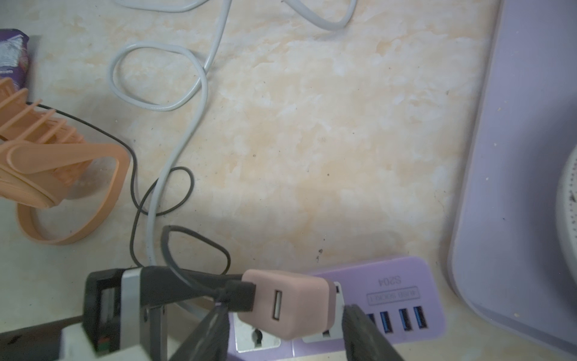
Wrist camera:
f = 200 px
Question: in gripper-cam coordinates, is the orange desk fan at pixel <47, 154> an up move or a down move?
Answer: up

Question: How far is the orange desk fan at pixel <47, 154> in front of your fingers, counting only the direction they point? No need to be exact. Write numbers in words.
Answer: nine centimetres

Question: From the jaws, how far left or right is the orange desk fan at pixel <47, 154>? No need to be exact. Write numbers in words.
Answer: twenty centimetres to the left

